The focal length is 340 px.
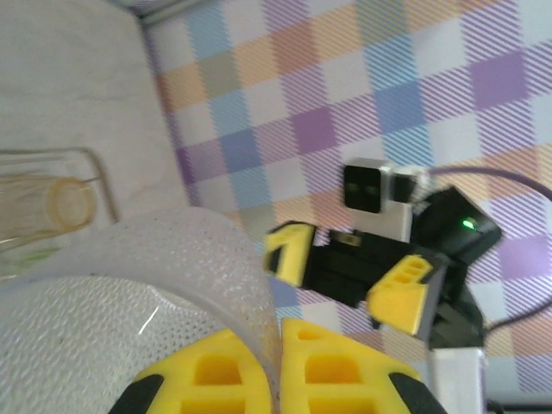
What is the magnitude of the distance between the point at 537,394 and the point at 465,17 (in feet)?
2.586

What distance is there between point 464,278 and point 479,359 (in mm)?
104

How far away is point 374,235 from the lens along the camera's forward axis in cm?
29.4

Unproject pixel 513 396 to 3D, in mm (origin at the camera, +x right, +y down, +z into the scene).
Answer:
(533, 414, 738)

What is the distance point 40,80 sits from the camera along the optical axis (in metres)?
0.454

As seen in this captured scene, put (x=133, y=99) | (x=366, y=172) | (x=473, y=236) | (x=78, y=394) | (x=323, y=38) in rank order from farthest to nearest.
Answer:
(x=323, y=38) → (x=133, y=99) → (x=473, y=236) → (x=366, y=172) → (x=78, y=394)

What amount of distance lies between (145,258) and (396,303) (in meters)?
0.184

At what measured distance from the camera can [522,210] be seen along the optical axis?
65.6 centimetres

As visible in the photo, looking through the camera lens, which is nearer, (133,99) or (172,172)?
(133,99)

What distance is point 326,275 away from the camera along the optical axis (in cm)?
31.7

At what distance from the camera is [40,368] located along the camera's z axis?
90mm

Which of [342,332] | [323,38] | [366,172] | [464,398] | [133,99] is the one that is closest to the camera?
[366,172]

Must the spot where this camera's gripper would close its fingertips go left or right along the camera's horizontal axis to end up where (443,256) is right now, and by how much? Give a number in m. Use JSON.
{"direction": "right", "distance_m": 0.128}

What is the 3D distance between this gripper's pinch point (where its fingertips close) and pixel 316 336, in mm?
19

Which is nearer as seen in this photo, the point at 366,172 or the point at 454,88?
the point at 366,172

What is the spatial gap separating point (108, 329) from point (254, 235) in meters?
0.711

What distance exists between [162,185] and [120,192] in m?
0.121

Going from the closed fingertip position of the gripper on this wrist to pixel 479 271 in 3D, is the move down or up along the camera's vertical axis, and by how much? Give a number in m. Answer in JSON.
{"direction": "down", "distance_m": 0.097}

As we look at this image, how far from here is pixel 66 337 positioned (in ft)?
0.317

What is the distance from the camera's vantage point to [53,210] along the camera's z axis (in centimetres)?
43.4

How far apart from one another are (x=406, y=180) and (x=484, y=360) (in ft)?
0.810

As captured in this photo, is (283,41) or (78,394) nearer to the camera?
(78,394)

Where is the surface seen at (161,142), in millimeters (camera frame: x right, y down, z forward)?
(-225, -135, 696)

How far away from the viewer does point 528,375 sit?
72.0 cm

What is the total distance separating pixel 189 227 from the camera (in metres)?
0.091

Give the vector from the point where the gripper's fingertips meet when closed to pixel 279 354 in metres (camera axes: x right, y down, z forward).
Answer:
(0.001, -0.005, -0.022)

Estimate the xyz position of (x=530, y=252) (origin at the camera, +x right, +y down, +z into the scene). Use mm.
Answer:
(518, 88, 668)
